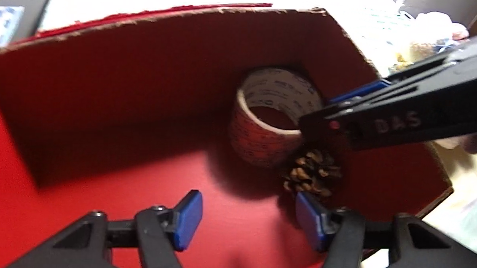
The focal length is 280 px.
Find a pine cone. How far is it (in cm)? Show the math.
Pixel: (313, 170)
Opposite edges: (293, 163), (330, 184)
Apparent span = sqrt((330 - 293)^2 + (184 - 163)^2) = 43 px
Actual span ≈ 4.0 cm
Depth = focal length * actual span / apparent span = 280 * 4.0 / 43 = 26.0 cm
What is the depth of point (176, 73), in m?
0.237
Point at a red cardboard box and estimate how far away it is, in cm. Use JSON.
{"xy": [110, 115], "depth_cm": 24.2}
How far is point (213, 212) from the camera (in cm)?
24.4
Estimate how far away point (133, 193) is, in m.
0.235
